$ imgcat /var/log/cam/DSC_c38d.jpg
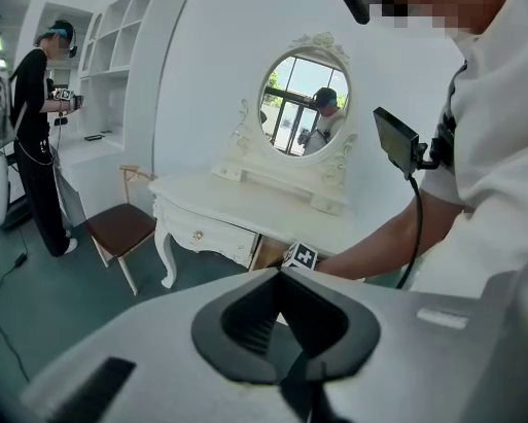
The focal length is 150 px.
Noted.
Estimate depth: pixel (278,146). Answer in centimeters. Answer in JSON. {"value_cm": 78.2}
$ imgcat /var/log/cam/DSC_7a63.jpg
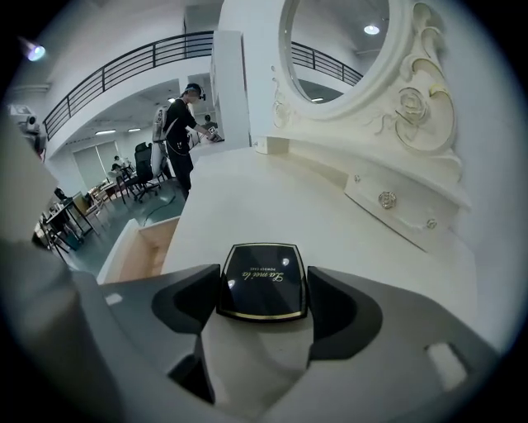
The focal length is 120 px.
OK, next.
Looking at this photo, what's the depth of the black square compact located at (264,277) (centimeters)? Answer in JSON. {"value_cm": 9.8}
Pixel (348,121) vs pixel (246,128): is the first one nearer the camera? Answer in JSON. {"value": true}
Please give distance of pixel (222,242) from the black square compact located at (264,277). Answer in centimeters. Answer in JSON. {"value_cm": 8.9}
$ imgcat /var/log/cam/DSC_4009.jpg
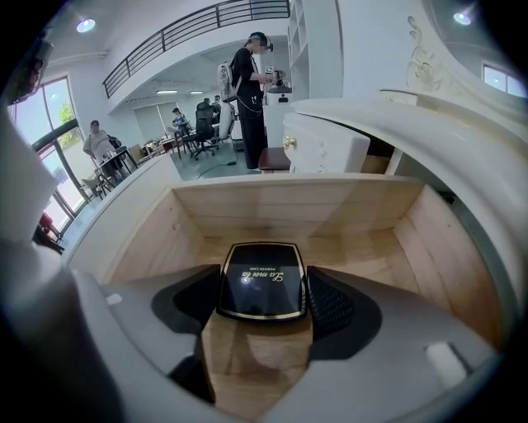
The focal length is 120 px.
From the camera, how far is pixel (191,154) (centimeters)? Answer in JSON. {"value_cm": 230.7}
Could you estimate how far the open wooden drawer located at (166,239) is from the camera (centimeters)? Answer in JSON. {"value_cm": 9.6}
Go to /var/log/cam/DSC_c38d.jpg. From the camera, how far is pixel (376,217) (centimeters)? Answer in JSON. {"value_cm": 87.3}
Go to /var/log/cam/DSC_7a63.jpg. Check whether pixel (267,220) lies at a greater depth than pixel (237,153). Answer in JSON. {"value": false}
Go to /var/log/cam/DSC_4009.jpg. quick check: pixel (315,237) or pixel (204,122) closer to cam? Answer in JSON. {"value": "pixel (315,237)"}
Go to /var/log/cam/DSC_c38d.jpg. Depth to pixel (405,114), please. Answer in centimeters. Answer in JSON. {"value_cm": 55.5}
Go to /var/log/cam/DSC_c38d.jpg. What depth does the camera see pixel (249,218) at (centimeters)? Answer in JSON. {"value_cm": 57.7}
